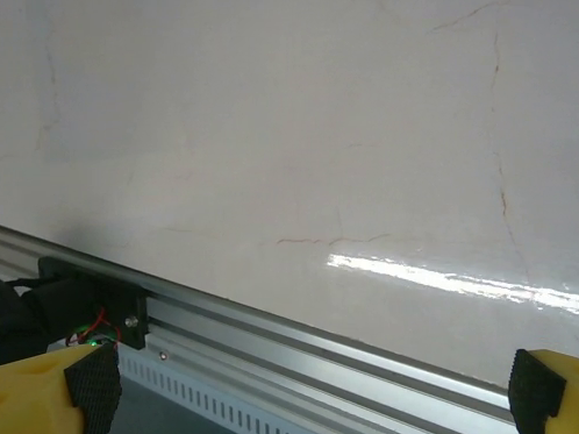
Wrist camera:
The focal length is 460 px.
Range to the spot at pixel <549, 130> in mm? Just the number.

239

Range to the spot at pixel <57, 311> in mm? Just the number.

486

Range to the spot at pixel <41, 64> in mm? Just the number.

513

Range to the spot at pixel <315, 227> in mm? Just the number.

341

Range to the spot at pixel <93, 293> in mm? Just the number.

518

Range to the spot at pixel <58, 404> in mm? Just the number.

76

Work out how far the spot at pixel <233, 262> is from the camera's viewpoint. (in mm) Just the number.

399

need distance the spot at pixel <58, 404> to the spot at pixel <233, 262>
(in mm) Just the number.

323

